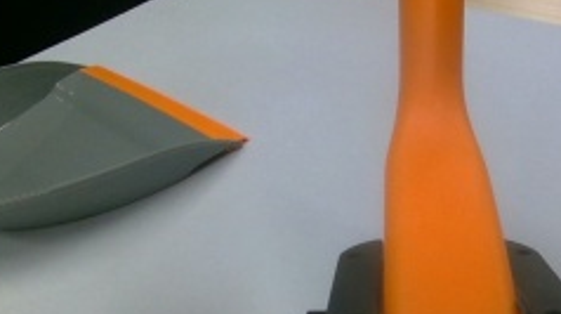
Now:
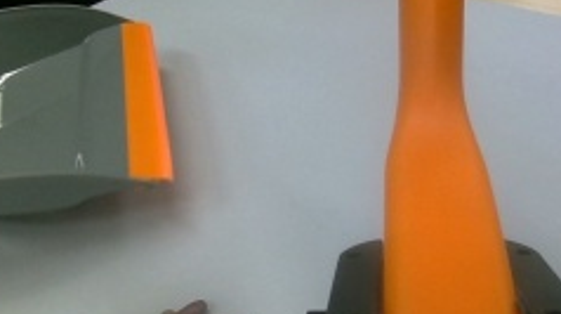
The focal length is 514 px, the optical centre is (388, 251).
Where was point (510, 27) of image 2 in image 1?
[513, 39]
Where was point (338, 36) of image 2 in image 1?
[339, 51]
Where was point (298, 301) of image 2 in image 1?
out of view
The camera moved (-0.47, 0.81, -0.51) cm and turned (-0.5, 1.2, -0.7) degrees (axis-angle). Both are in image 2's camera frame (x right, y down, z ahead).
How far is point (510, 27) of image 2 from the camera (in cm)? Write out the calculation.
Match in image 1: (513, 39)
Lens distortion: small
Without the rotation = (513, 39) rotated by (0.5, -1.2, 0.7) degrees = (505, 36)
Disparity in y = 36 - 27 = 9 px, too small to triangulate
Estimated depth ≈ 32.7 cm
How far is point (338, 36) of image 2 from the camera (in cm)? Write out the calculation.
Match in image 1: (339, 51)
Lens distortion: small
Without the rotation = (339, 51) rotated by (0.5, -1.2, 0.7) degrees = (330, 45)
Disparity in y = 45 - 36 = 9 px, too small to triangulate
Estimated depth ≈ 34.6 cm
